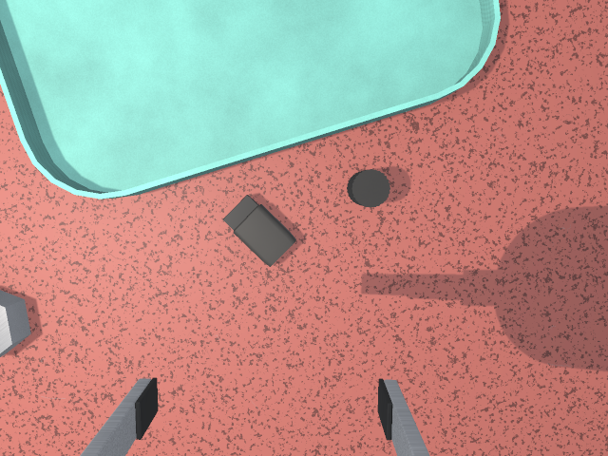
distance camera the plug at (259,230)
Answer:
289mm from the camera.
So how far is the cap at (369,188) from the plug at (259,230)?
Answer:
I get 69mm.
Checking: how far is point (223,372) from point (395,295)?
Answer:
About 119mm apart.
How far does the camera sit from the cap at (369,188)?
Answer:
270mm from the camera.
